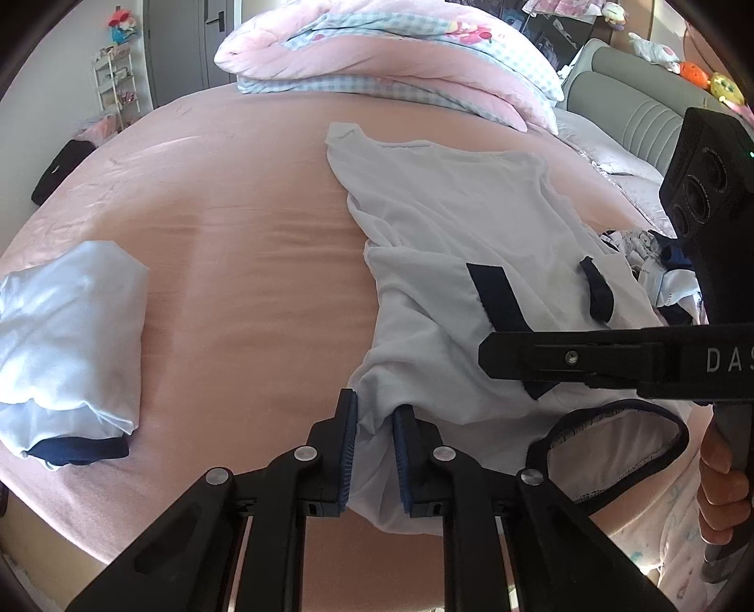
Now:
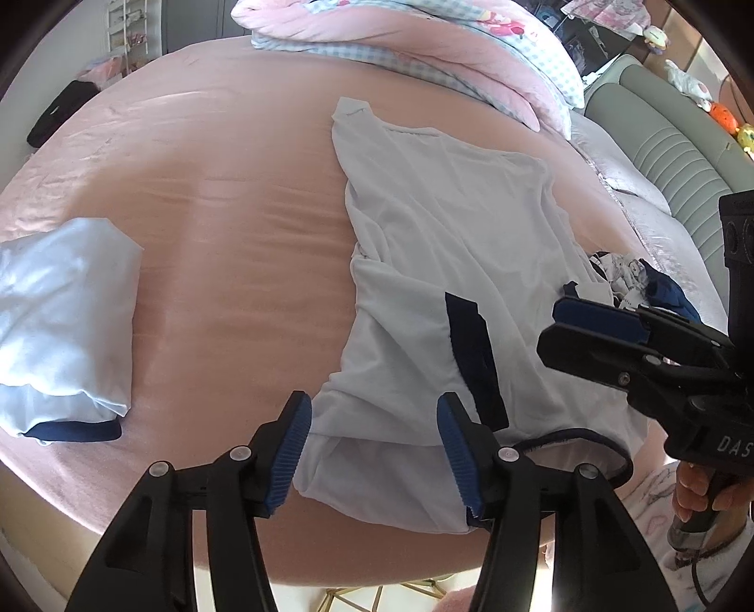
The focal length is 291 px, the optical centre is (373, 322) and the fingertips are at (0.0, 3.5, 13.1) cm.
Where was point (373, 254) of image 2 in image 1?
[386, 244]
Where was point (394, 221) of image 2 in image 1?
[400, 220]
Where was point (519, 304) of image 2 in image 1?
[539, 283]
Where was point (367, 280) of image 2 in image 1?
[385, 264]
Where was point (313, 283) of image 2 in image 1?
[325, 289]
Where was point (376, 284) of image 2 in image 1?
[396, 265]
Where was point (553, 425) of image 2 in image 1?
[599, 399]
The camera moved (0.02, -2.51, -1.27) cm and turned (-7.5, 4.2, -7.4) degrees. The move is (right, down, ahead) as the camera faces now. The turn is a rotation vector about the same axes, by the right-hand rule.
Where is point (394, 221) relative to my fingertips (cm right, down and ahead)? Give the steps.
In image 1: (400, 220)
Lens distortion: small
Without the rotation = (400, 220) rotated by (7.5, -4.2, 7.4) degrees = (396, 179)
Disparity in y = 179 - 221 = -42 px
Pixels from centre = 179 - 322 = -143 px
Depth = (focal length * move down - pixels from centre * move ahead) / disparity = (291 * (-2.51) - (-143) * (-1.27)) / (-42) = (-730.41 - 181.61) / (-42) = -912.02 / (-42) = 21.7 cm
Right of the camera ≈ 1.6 cm
Down from the camera ≈ -7.9 cm
From the fingertips = (right, down, depth) - fingertips = (1.6, -7.9, 21.7) - (0.0, 3.5, 13.1) = (1.6, -11.4, 8.6) cm
Would closing now pinch that exact spot? no
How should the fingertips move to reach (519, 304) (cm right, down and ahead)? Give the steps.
In image 1: (539, 283)
Lens distortion: noticeable, but triangulation still works here
Without the rotation = (539, 283) rotated by (7.5, -4.2, 7.4) degrees = (521, 266)
Disparity in y = 266 - 304 = -38 px
Pixels from centre = 266 - 322 = -56 px
Depth = (focal length * move down - pixels from centre * move ahead) / disparity = (291 * (-2.51) - (-56) * (-1.27)) / (-38) = (-730.41 - 71.12) / (-38) = -801.53 / (-38) = 21.1 cm
Right of the camera ≈ 11.6 cm
Down from the camera ≈ -1.4 cm
From the fingertips = (right, down, depth) - fingertips = (11.6, -1.4, 21.1) - (0.0, 3.5, 13.1) = (11.6, -4.9, 8.0) cm
Would closing now pinch that exact spot? no
